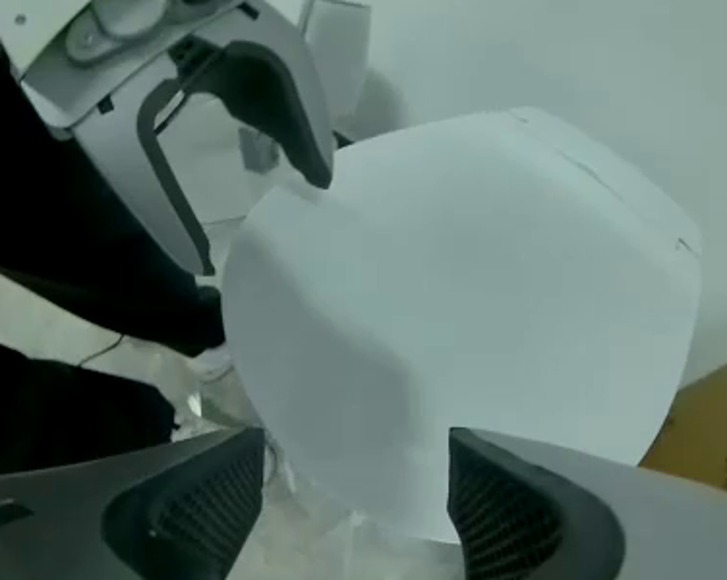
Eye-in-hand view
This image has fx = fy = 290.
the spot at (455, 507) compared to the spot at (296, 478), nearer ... The spot at (455, 507)
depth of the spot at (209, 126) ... 62 centimetres
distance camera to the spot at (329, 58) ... 63 centimetres
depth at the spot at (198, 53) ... 10 centimetres
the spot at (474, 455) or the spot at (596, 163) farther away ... The spot at (596, 163)
